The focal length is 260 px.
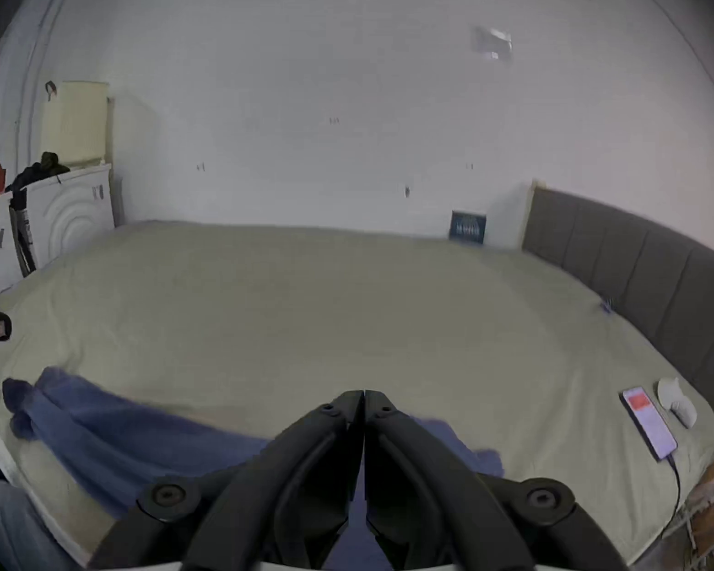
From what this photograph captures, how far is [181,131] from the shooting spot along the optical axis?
0.93m

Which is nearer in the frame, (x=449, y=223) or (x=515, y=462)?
(x=515, y=462)

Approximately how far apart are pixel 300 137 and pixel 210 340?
3.040 feet

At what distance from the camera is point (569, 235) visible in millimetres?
719

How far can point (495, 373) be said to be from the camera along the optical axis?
0.35 meters

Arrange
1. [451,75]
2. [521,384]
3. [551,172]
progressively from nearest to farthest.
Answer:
1. [521,384]
2. [451,75]
3. [551,172]

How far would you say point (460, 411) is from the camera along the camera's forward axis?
0.973 ft

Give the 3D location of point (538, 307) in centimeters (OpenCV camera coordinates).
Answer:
(44.1, 5.6, 53.4)

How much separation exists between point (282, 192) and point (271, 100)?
0.42 metres

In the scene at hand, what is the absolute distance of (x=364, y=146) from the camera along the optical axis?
98.2 centimetres

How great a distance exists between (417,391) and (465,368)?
9.6 centimetres

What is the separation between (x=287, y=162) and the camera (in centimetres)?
101.1

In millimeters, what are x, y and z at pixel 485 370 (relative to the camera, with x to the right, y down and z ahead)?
(201, 135, 362)

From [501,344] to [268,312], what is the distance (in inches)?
16.96

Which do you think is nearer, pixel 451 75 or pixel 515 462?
pixel 515 462

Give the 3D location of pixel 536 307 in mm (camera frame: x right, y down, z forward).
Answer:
(435, 55, 534)

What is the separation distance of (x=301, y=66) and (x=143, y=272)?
991mm

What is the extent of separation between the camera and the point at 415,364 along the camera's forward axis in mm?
373

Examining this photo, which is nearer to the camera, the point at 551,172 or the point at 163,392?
the point at 163,392

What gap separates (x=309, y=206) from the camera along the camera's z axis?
1094 millimetres

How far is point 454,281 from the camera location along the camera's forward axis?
2.159 ft

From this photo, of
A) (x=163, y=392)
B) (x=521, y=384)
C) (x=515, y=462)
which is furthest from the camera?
(x=521, y=384)

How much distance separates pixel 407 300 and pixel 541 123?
1.16 meters
